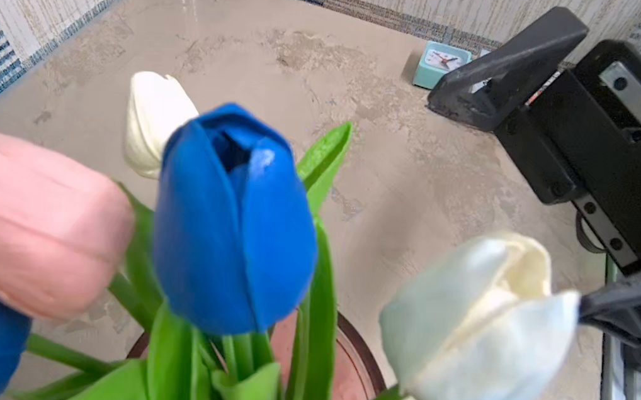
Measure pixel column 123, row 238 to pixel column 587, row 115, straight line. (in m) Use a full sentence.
Pixel column 123, row 238 and pixel column 587, row 115 sit about 0.225 m from each other.
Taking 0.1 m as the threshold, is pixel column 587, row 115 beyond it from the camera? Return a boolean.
true
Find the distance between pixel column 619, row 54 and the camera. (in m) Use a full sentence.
The distance from the camera to pixel column 619, row 54 is 0.217 m.
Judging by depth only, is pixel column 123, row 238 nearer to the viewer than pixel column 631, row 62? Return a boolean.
true
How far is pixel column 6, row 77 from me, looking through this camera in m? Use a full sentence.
Pixel column 6, row 77 lies at roughly 0.540 m from the camera.
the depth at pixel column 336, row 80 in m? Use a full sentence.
Seen from the camera, pixel column 336, row 80 lies at a depth of 0.573 m.
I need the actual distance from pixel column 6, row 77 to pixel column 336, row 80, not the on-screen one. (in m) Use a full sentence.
Pixel column 6, row 77 and pixel column 336, row 80 sit about 0.451 m from each other.
